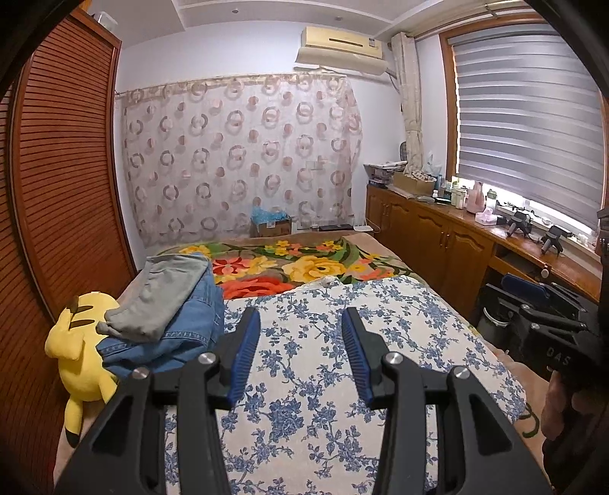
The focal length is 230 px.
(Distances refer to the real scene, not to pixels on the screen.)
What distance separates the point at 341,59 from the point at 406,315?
7.334ft

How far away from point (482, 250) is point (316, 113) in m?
1.79

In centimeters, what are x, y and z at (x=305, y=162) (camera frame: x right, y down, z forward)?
(2.6, -84.5, 208.1)

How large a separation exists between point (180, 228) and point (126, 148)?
0.99 metres

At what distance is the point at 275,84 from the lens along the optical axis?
1.71 meters

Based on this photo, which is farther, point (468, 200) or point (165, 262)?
point (468, 200)

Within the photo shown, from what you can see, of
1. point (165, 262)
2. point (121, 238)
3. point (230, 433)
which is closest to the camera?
point (230, 433)

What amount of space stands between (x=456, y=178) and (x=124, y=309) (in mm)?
2248

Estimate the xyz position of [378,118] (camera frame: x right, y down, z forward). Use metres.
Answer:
(0.799, -1.396, 2.056)

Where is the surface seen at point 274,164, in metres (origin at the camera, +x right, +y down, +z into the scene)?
(-0.254, -0.811, 2.034)

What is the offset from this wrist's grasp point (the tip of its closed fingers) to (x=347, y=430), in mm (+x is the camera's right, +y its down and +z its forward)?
(59, 198, 108)

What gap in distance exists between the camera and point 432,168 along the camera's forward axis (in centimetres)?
177.8

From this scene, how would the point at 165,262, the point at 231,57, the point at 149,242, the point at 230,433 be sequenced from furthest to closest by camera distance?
the point at 149,242, the point at 231,57, the point at 165,262, the point at 230,433

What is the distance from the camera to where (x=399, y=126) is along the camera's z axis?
2.14 metres

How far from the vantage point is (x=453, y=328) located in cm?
39.2

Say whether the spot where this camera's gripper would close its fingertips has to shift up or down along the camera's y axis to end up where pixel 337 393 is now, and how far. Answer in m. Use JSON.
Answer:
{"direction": "down", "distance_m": 0.171}

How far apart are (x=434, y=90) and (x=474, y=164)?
786 millimetres

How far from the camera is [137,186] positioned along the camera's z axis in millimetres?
1734

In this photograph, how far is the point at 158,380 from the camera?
0.06 m

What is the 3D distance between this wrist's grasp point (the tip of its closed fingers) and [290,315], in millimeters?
345

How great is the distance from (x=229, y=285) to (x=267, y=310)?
65.2 cm

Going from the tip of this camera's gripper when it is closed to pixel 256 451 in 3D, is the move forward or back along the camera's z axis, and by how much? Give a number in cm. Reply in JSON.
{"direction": "forward", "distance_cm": 7.8}

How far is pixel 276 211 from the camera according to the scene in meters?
2.19

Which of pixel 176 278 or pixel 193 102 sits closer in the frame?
pixel 176 278

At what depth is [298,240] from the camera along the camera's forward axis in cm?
154.1

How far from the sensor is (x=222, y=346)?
84mm

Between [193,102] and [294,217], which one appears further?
[294,217]
